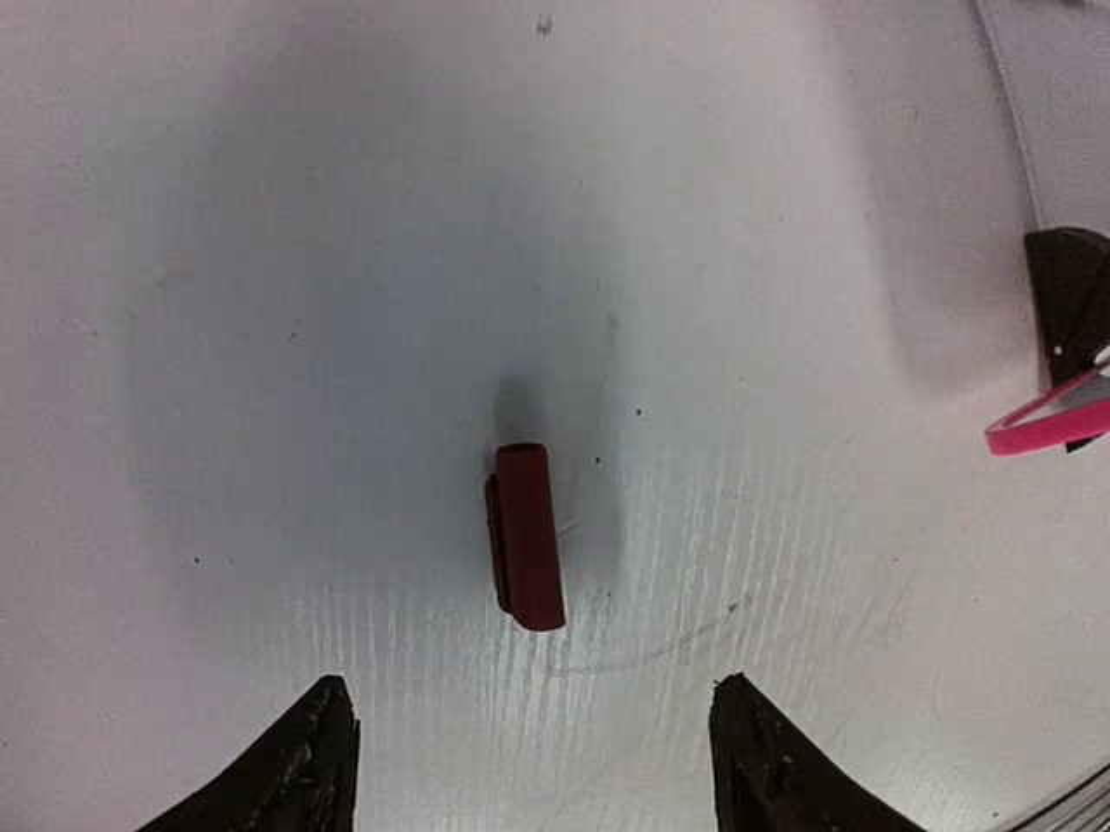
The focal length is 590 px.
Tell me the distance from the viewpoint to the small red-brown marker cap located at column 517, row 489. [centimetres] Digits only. 12.5
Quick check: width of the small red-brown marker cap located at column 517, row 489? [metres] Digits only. 0.014
